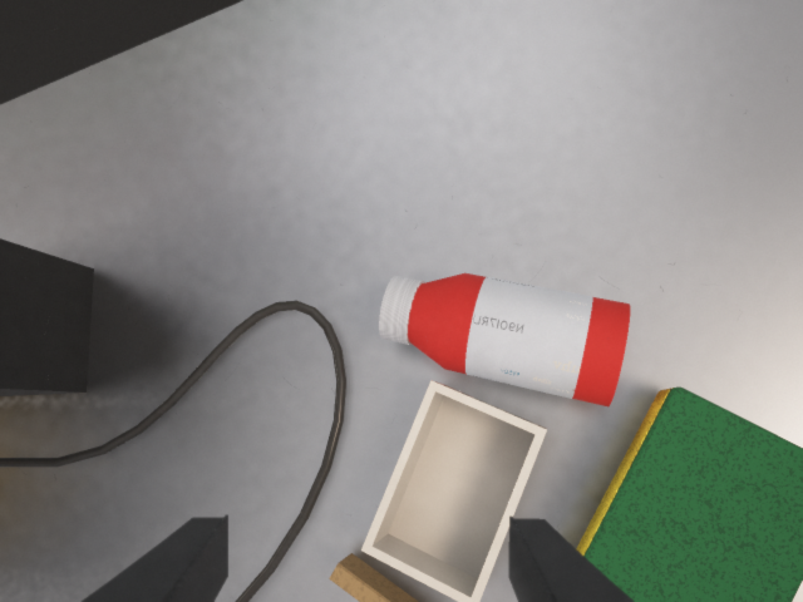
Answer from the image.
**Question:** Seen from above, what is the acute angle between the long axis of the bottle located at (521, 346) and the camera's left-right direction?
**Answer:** 14 degrees

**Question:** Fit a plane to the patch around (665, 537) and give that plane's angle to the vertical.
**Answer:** 90 degrees

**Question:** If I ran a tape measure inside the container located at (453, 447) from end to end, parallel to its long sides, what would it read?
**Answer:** 7 cm

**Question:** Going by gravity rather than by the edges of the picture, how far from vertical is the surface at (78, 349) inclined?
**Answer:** 0 degrees

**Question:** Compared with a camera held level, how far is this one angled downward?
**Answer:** 74 degrees

